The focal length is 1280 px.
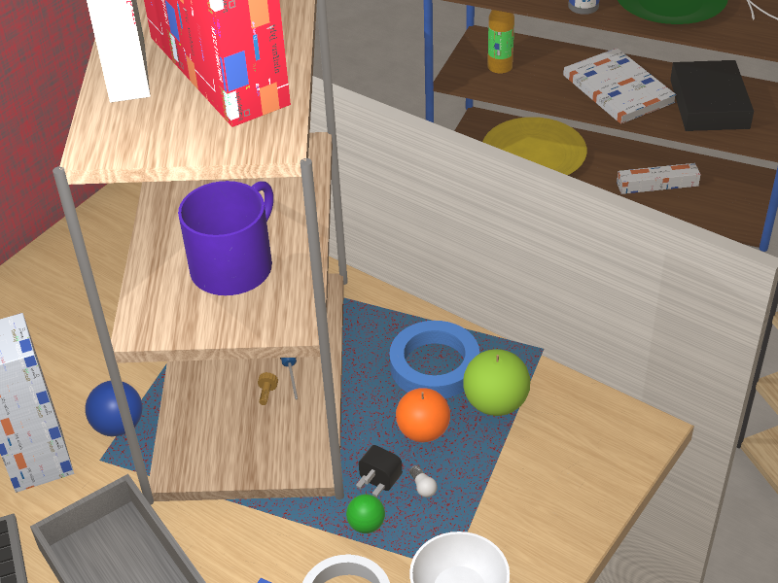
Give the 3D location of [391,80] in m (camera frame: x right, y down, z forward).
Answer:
(0.007, -0.580, 3.507)

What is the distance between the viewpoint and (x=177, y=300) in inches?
52.55

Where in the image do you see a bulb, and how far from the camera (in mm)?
(423, 482), 1438 mm

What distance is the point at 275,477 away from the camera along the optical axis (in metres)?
1.458

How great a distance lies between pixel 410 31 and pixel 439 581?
2541 millimetres

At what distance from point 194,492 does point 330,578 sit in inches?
7.53

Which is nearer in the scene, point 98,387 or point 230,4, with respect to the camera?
point 230,4

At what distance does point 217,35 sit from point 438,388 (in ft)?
1.959

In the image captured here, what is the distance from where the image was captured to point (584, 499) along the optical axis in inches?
56.73

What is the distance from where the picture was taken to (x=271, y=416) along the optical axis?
152.3cm

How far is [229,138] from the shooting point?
1146 mm

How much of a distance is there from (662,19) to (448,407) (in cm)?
151.6

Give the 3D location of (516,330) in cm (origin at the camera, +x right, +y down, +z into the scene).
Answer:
(18.6, 5.7, 186.2)

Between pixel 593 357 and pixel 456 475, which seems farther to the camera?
pixel 593 357

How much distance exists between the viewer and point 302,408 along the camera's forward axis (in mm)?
1530

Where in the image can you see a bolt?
(266, 386)

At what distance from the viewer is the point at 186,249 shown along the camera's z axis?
1.324m

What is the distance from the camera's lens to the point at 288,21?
128.1cm

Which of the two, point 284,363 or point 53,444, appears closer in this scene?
point 53,444
